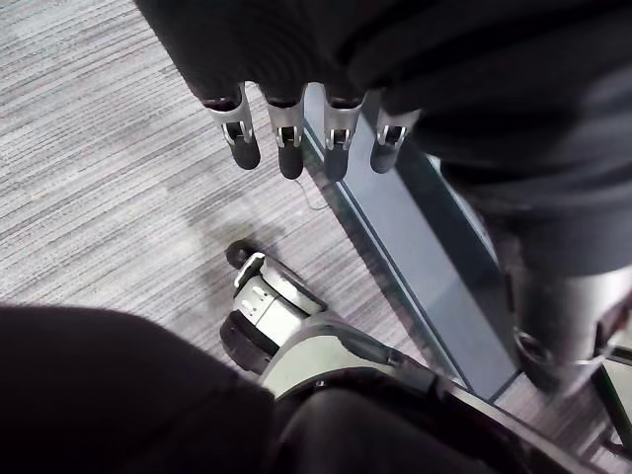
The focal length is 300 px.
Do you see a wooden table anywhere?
no
Say the depth of the grey striped floor at (100, 147). (Unit: millimetres)
558
The surface at (366, 436) is how far from the surface at (56, 271), in millimetres?
663
